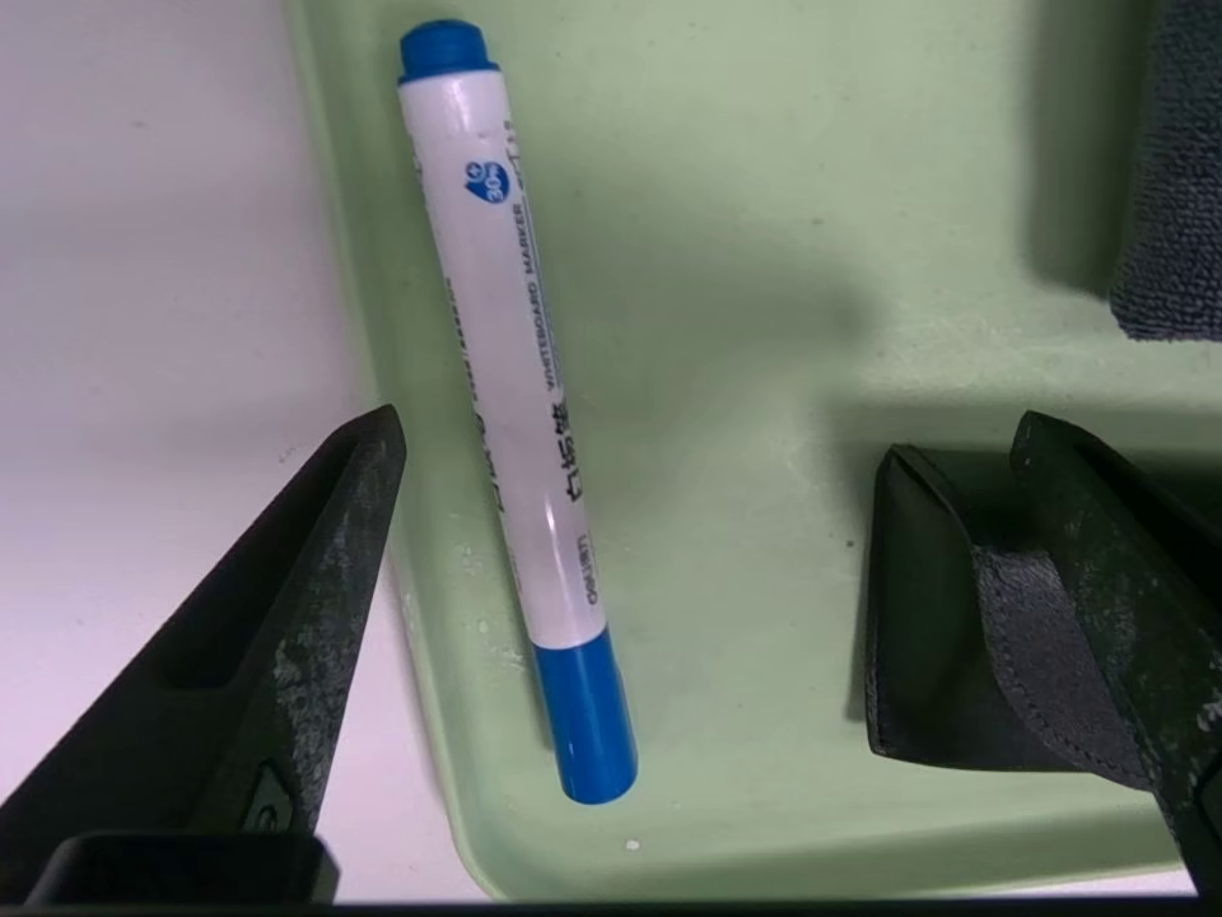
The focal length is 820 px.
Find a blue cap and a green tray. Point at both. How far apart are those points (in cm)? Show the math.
Blue cap: pixel (444, 46), depth ~ 12.4 cm
Green tray: pixel (829, 170), depth ~ 14.6 cm
Offset in the image plane ~ 6.4 cm
Depth offset = 14.6 - 12.4 = 2.2 cm
Distance = sqrt(offset in the image plane**2 + depth offset**2) = sqrt(6.4**2 + 2.2**2) = 6.8 cm
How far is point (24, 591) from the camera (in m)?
0.165
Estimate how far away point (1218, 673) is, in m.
0.078
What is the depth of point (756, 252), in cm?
15.0
